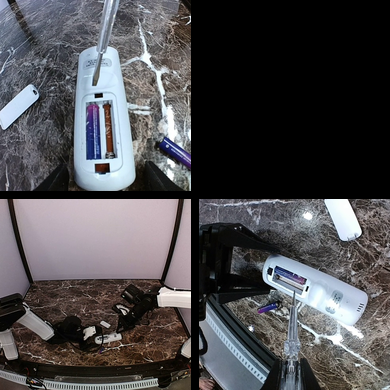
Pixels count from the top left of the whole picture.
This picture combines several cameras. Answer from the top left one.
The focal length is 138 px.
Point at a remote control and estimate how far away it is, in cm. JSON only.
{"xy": [125, 136], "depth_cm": 9.5}
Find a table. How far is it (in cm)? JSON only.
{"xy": [187, 63], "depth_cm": 14.5}
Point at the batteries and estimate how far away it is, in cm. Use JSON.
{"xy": [179, 153], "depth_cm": 9.0}
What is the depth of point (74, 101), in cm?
13.4
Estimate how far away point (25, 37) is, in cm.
22.1
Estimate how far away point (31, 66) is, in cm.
17.2
